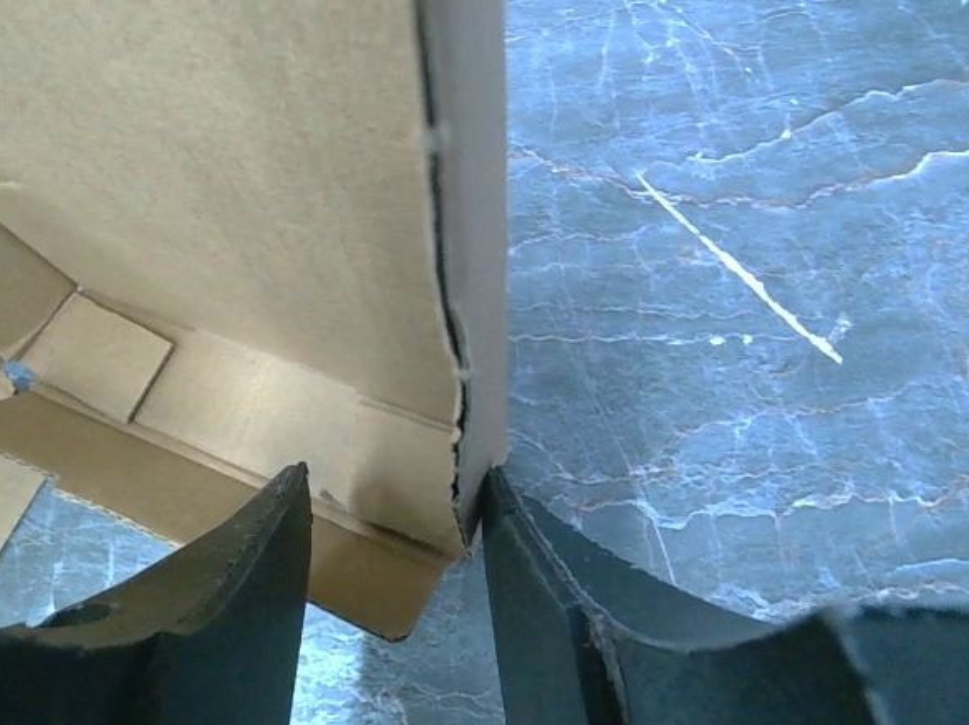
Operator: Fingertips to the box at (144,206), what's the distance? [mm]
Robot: 71 millimeters
